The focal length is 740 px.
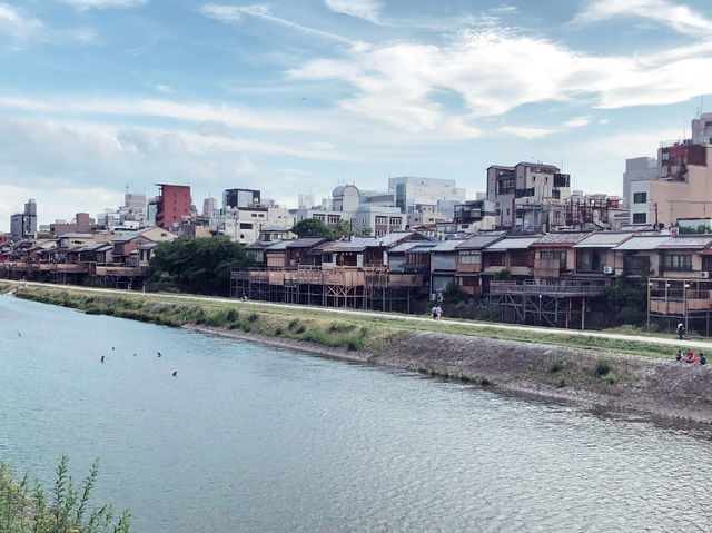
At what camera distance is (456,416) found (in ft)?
102

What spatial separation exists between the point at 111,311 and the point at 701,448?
6235 cm

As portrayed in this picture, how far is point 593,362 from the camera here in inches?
1433

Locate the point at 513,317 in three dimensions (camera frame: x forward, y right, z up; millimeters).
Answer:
(55438, 11733, -3814)

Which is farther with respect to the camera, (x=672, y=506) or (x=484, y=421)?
(x=484, y=421)

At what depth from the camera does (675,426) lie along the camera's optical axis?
29.8 meters

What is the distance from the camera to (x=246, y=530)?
19.2 m

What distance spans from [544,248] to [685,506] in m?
37.6

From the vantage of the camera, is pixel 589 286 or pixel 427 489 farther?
pixel 589 286

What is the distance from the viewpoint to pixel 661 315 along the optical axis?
45.7m

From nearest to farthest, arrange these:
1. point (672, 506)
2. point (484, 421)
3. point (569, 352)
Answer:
1. point (672, 506)
2. point (484, 421)
3. point (569, 352)

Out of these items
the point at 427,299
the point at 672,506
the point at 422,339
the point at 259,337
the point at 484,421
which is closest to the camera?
the point at 672,506

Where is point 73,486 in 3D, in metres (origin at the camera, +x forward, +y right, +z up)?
(21.56, -8.18, -6.39)

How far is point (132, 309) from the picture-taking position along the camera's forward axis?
74812 millimetres

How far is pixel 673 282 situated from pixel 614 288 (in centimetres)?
401

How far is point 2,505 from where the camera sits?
48.6 feet

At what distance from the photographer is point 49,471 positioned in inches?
908

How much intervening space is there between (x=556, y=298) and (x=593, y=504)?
30.3 m

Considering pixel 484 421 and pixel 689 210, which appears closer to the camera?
pixel 484 421

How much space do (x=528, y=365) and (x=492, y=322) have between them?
17.0 metres

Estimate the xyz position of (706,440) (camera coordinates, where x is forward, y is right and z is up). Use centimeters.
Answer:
(2781, 1313, -649)

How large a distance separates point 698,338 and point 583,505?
24.1 meters

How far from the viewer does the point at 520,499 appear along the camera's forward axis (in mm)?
21734
